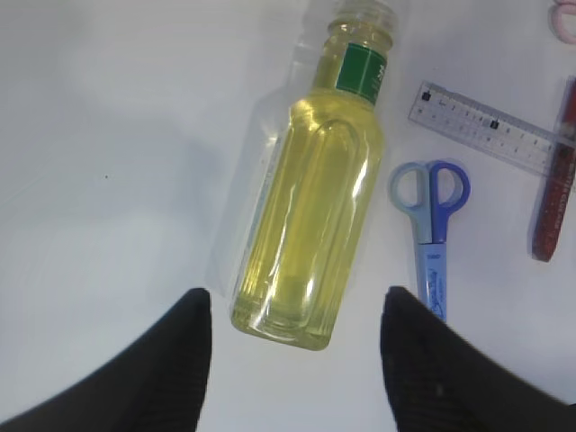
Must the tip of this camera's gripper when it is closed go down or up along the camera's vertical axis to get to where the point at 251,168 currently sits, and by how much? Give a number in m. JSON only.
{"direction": "up", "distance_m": 0.054}

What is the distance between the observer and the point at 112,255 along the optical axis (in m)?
0.29

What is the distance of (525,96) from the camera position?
1.021 ft

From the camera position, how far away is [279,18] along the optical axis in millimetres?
297

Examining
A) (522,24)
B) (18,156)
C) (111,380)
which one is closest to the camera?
(111,380)

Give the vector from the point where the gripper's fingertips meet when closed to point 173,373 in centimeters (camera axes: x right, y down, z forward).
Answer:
(-2.4, 0.2, -3.4)

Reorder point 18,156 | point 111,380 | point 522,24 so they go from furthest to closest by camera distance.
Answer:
point 522,24
point 18,156
point 111,380

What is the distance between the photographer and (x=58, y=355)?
0.29 meters

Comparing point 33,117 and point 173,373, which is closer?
point 173,373

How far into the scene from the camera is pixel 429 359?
3.36 inches

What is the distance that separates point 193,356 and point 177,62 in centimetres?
23.6

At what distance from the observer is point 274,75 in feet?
0.98

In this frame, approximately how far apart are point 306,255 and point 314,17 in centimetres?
16.3

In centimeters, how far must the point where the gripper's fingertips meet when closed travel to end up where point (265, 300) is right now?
12.2

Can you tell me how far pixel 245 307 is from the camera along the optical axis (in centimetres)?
24.3

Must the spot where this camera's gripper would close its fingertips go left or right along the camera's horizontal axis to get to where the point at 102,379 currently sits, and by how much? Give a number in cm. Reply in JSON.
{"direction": "left", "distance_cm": 3.4}

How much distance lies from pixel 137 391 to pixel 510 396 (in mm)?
60

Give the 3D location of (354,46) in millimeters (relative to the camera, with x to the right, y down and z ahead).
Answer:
(37, -88, 252)

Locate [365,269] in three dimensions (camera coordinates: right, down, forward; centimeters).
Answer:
(5.3, 4.7, 30.5)

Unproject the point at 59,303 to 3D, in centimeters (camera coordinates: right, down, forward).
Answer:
(-14.8, 6.6, 28.9)

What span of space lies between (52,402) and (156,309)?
0.766 ft

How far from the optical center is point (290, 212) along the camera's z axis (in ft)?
0.80

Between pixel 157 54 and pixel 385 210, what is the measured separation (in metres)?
0.18

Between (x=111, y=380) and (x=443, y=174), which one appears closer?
(x=111, y=380)

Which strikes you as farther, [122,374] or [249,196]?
[249,196]

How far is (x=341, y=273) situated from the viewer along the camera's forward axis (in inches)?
9.90

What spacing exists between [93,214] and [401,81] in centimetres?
22.4
